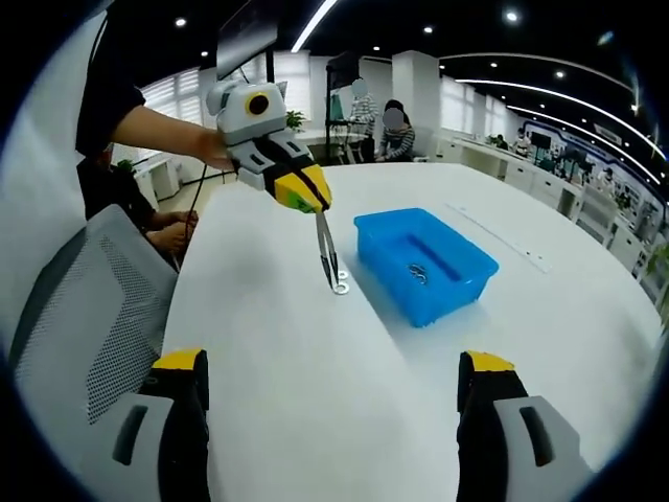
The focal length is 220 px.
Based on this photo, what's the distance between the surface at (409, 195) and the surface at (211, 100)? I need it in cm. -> 47.5
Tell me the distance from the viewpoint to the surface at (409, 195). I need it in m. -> 0.518
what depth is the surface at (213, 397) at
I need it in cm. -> 13.9
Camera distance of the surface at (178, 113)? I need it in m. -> 2.672
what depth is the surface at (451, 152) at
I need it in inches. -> 101.8
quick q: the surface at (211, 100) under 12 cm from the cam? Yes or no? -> no
